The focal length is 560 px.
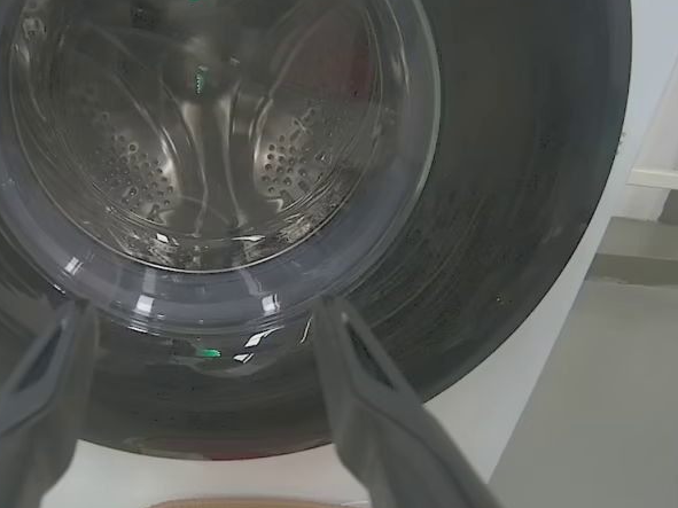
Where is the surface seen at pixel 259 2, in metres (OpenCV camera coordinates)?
(-0.048, -0.155, 0.345)

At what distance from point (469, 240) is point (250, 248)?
0.158 meters

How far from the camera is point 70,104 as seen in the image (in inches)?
14.30

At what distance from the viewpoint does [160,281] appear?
0.434m

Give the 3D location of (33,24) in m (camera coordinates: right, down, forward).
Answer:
(-0.189, -0.146, 0.321)

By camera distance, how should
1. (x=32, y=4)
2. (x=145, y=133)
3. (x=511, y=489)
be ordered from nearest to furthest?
(x=32, y=4)
(x=145, y=133)
(x=511, y=489)

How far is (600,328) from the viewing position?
127.8 centimetres

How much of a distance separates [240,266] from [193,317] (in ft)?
0.183

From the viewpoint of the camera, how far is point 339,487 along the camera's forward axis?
0.524m

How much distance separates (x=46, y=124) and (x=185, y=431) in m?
0.251

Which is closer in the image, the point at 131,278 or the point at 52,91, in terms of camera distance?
the point at 52,91

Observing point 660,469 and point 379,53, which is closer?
point 379,53

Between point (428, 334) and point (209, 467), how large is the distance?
0.233m

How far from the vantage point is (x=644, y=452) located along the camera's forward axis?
94.0 centimetres

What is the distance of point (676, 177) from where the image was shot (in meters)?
1.593

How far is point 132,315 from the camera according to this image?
415 mm

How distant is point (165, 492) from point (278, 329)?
0.685ft

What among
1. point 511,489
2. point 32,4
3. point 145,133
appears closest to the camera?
point 32,4

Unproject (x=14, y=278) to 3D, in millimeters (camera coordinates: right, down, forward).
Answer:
(-226, 17, 357)

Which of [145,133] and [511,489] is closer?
[145,133]

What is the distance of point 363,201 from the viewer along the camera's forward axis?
0.417 meters

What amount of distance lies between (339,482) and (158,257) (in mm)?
267

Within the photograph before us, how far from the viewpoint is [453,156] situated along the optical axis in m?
0.371
